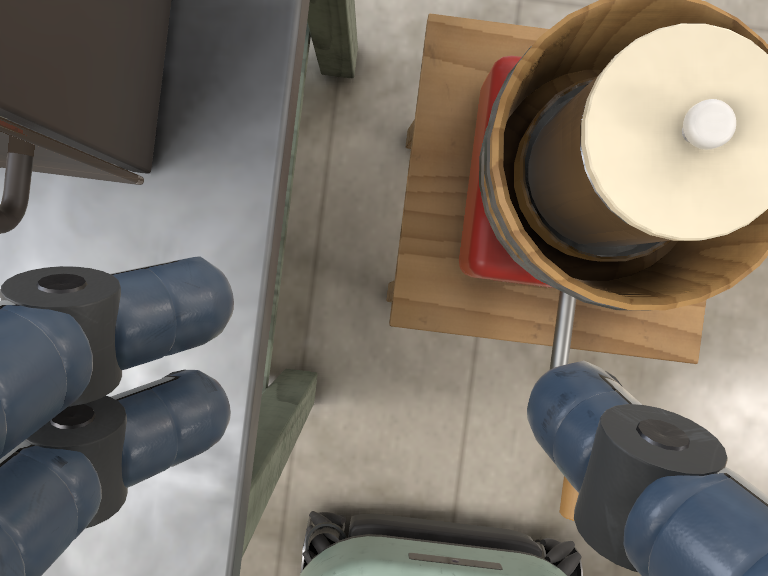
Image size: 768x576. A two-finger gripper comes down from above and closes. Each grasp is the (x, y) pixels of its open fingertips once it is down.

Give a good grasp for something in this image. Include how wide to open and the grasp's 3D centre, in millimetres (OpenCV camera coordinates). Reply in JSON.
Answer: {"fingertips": [[680, 92], [713, 168]], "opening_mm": 50, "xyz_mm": [187, -94, 407]}

